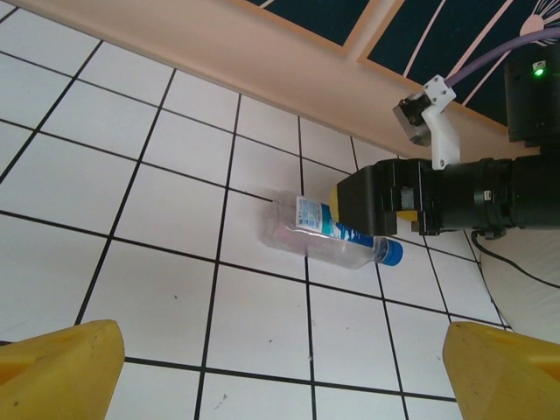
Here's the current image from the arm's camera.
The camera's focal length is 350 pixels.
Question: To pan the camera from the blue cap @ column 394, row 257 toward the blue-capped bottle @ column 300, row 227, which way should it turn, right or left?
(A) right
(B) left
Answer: (B)

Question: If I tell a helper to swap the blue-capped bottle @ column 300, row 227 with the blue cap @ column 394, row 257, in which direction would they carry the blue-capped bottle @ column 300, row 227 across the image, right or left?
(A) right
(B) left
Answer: (A)

